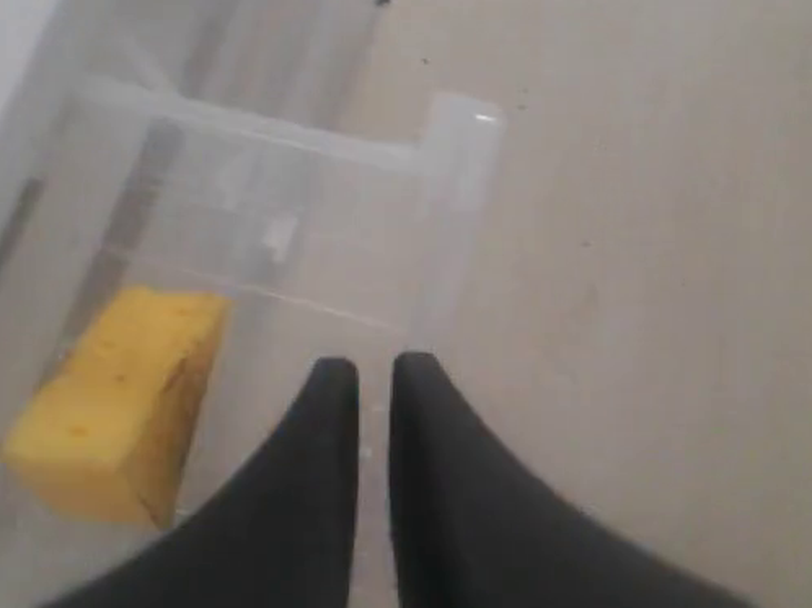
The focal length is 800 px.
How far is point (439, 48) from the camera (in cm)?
44.7
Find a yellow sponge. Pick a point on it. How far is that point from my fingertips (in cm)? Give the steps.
Where the fingertips would meet: at (379, 458), depth: about 12.0 cm
Yellow sponge: at (98, 444), depth: about 20.0 cm
Forward = object depth - fingertip depth = 20.0 - 12.0 = 8.0 cm
Right of the fingertips: about -6.8 cm
Down from the fingertips: about 1.8 cm
Distance = sqrt(forward^2 + right^2 + down^2) = sqrt(8.0^2 + (-6.8)^2 + 1.8^2) = 10.7 cm
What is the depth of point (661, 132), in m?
0.405
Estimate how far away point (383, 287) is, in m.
0.402
